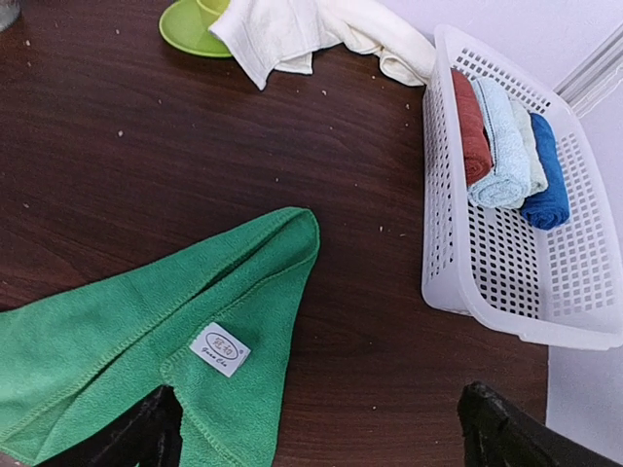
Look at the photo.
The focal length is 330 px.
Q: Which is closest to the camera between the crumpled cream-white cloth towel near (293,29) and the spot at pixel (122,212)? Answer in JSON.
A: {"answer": "spot at pixel (122,212)"}
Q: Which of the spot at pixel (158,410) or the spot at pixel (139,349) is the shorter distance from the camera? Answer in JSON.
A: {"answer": "spot at pixel (158,410)"}
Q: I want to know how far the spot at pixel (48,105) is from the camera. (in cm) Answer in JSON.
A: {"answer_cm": 25}
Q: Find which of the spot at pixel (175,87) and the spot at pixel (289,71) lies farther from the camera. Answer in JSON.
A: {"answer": "spot at pixel (289,71)"}
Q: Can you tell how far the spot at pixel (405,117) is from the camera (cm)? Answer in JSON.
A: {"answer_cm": 38}
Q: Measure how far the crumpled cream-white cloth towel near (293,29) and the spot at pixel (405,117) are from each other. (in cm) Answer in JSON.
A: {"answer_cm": 17}
